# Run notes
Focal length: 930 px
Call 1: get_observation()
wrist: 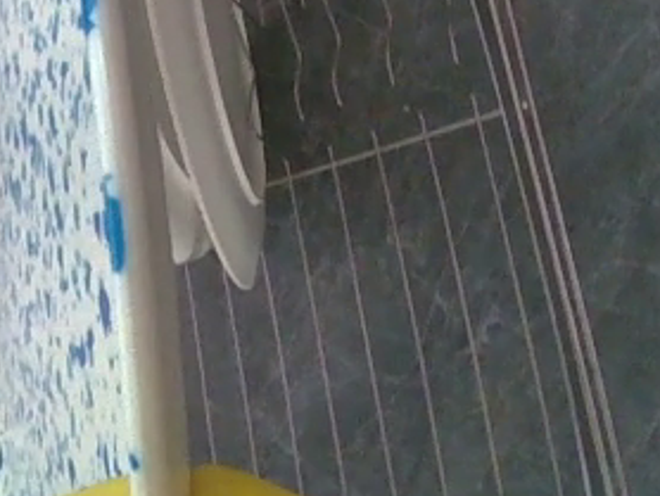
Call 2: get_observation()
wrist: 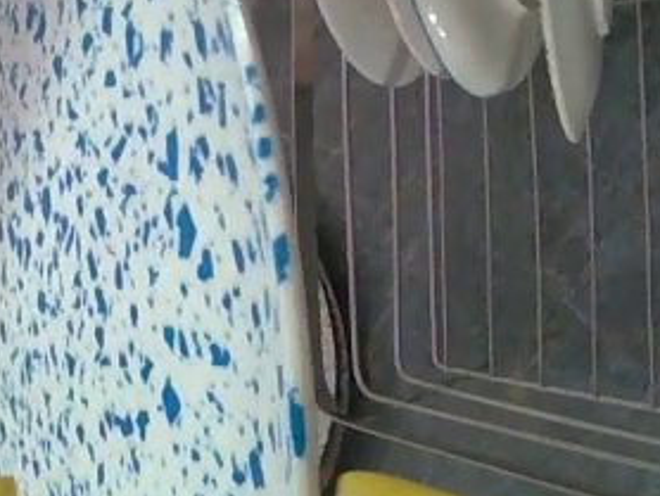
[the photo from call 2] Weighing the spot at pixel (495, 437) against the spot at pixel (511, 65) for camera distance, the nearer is the spot at pixel (511, 65).
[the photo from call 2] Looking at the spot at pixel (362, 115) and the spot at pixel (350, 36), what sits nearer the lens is the spot at pixel (350, 36).
